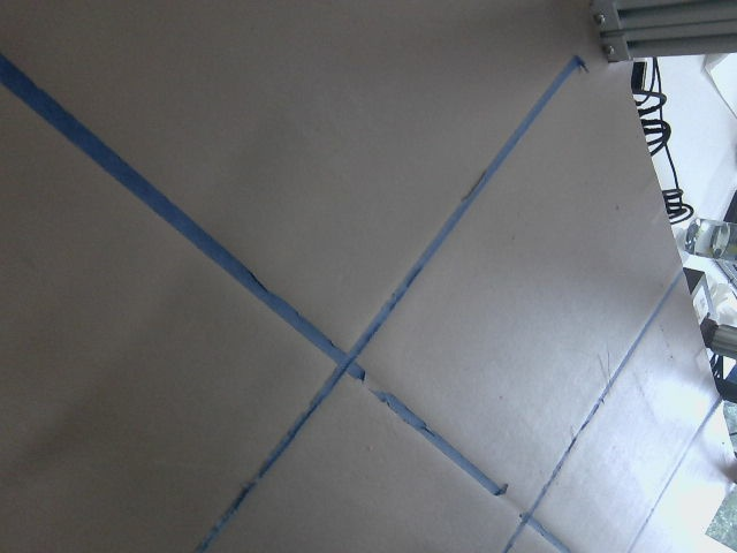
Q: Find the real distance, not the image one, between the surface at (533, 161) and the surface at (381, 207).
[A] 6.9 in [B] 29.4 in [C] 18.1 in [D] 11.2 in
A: A
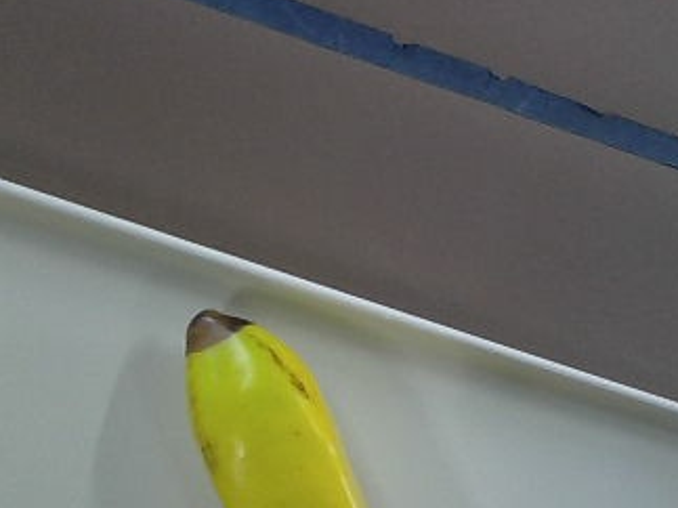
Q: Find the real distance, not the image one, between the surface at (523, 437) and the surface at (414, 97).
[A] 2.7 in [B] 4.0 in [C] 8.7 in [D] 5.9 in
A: B
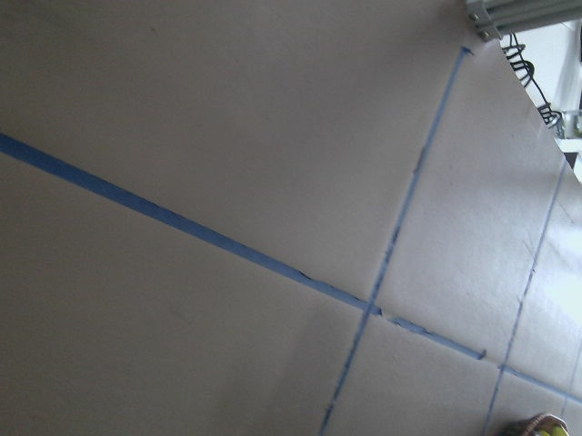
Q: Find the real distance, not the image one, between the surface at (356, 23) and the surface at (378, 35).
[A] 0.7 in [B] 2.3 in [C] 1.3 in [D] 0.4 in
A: C
